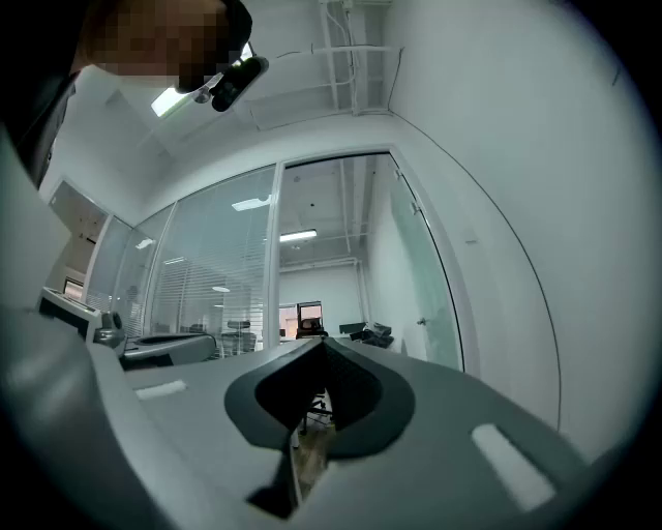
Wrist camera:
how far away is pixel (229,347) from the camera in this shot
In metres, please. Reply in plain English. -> It's 0.71 meters away.
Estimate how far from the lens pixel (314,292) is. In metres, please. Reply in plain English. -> 4.94 meters or so.
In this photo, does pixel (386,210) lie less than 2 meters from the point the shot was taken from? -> No
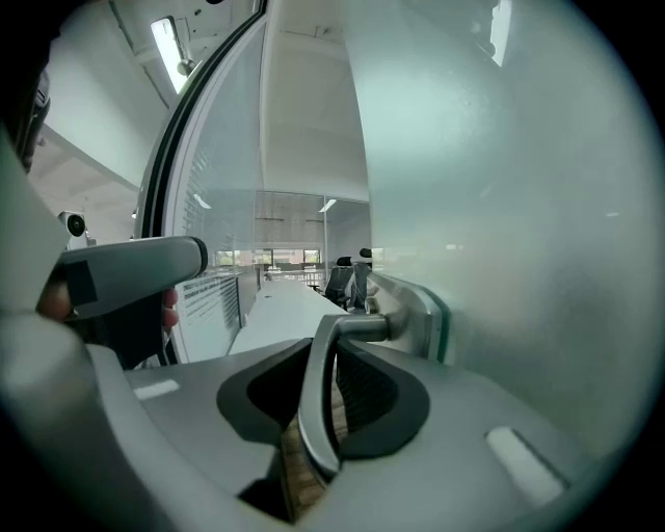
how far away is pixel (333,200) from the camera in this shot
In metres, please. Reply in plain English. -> It's 3.38 meters away.
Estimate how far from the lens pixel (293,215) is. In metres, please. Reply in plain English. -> 3.29 meters or so.
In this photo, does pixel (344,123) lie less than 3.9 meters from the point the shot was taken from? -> Yes
